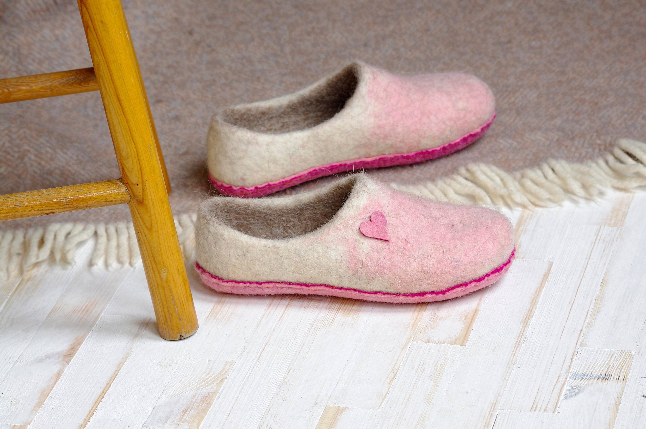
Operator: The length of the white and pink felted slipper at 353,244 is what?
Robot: approximately 255 millimeters
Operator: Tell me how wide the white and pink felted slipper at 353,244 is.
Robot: approximately 98 millimeters
